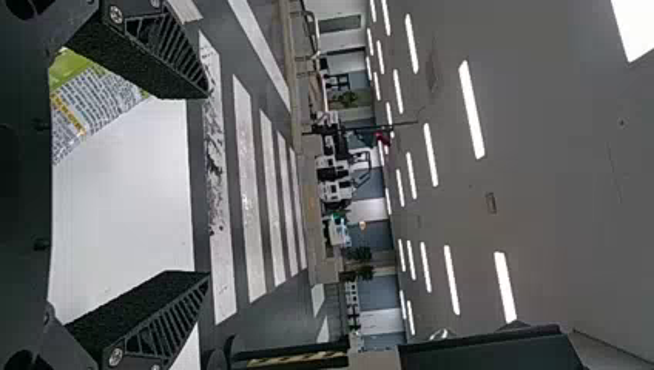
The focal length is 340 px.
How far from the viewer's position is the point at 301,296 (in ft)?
18.077

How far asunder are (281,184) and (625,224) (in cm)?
396.8

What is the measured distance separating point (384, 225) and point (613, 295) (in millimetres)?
12433

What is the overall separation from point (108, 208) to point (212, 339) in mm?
2143

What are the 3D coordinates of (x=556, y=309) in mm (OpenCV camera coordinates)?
(1964, 1104, 2915)

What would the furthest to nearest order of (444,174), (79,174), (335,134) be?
(335,134) → (444,174) → (79,174)

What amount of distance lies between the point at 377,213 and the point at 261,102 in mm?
10955

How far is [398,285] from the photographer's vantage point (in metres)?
14.144

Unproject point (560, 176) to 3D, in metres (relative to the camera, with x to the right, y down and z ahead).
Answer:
(1.813, -0.056, 2.639)

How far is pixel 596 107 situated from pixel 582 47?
43.4cm

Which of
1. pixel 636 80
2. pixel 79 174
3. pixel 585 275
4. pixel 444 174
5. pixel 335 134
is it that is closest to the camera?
pixel 79 174

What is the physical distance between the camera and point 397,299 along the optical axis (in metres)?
14.048

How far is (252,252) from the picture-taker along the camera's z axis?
3.288m

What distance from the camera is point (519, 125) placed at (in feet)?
10.473

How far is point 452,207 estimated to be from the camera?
5.651 metres

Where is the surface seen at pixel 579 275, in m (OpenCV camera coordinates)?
(1.894, 0.704, 2.547)

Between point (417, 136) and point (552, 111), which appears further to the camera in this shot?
point (417, 136)

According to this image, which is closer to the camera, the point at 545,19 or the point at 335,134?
the point at 545,19

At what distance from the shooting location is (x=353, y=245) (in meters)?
14.682

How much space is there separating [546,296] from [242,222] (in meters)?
2.888

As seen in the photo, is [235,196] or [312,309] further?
[312,309]

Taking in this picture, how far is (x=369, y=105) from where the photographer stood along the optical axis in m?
14.839

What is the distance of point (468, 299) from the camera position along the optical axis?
5407 mm
